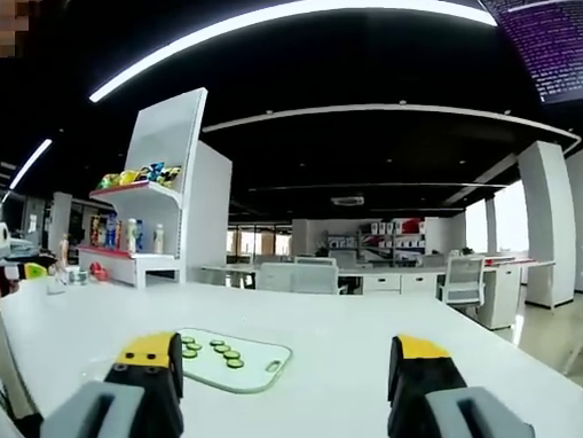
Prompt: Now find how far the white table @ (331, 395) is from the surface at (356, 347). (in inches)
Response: 7.9 in

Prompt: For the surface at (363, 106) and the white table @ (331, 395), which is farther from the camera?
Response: the surface at (363, 106)

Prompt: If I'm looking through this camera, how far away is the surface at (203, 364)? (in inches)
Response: 13.6 in

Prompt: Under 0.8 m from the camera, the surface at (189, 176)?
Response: no

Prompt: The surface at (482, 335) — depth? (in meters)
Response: 0.393 m

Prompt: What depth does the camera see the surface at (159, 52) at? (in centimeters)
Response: 157.8 cm

